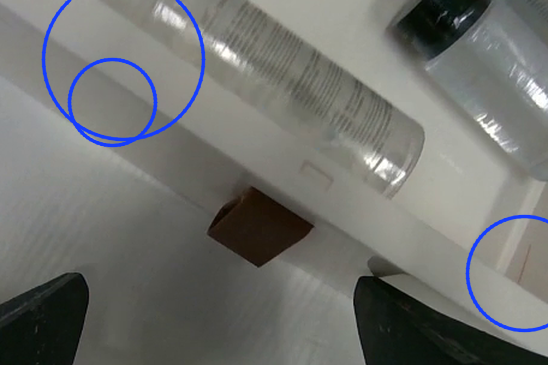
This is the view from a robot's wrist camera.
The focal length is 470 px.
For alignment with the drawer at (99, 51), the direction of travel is left.
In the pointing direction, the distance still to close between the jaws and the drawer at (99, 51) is 10 mm.
